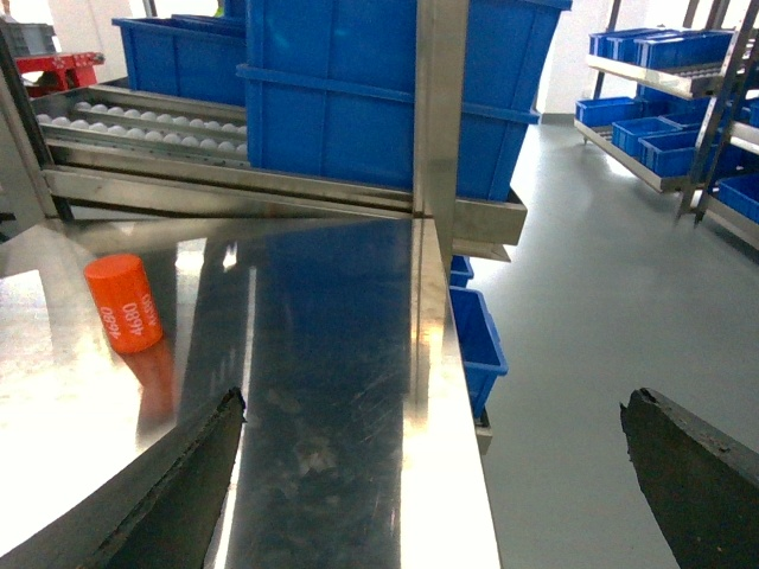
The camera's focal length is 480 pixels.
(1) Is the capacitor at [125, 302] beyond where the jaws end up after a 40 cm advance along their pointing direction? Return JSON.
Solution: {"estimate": false}
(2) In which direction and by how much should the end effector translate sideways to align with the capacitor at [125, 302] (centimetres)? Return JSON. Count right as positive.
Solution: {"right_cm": -25.1}
